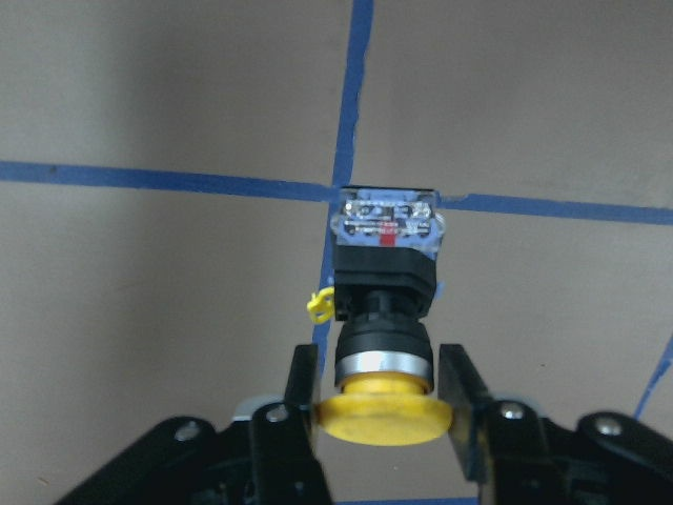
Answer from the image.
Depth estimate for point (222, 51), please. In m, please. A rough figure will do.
0.22 meters
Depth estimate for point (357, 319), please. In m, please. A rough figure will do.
0.15 meters
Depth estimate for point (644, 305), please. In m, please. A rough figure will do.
0.32 meters
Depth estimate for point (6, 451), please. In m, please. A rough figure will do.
0.30 meters
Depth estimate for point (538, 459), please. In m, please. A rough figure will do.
0.09 meters
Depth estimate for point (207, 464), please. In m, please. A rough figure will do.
0.10 meters
